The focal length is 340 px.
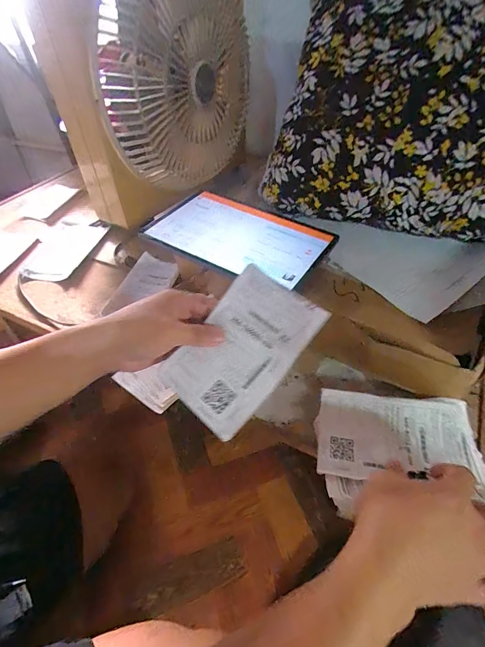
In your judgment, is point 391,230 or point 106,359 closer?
point 106,359

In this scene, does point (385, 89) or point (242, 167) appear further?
point (242, 167)

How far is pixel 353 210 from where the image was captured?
534 millimetres

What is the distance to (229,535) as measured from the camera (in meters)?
0.653

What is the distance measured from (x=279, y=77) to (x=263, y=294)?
74.3 cm

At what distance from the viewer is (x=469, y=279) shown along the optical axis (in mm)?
454

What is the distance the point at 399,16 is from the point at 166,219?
1.358ft

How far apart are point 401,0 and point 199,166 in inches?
15.62

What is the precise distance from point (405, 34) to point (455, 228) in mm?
261

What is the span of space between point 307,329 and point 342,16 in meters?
0.487

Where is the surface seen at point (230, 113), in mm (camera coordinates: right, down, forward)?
(-25, -425, 688)

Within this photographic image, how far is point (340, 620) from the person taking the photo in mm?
219

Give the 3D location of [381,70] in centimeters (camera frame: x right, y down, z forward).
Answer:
(18.7, -33.9, 45.7)

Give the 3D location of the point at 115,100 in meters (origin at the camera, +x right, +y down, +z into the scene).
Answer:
(-0.186, -0.327, 0.500)

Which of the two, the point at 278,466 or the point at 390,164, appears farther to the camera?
the point at 278,466

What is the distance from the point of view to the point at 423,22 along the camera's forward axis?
43.4cm

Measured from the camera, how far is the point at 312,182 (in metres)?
0.524

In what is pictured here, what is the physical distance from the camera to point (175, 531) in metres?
0.665

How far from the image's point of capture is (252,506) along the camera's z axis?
680mm

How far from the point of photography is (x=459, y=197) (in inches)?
17.72

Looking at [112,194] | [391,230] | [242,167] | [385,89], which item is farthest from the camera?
[112,194]

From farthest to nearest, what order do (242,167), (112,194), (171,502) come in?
(112,194) > (242,167) > (171,502)

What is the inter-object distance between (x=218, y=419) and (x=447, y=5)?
572 millimetres
